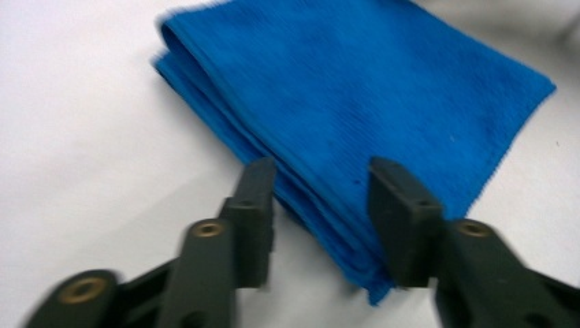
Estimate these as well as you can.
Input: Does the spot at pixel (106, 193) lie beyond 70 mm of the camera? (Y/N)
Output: Y.
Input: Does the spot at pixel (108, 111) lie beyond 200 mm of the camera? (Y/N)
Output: N.
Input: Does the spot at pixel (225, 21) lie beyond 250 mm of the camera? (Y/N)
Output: N.
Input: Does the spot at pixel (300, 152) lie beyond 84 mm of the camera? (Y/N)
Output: Y.
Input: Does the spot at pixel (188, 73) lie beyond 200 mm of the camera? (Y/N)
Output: N.
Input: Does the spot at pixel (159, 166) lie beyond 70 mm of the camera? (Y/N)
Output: Y.
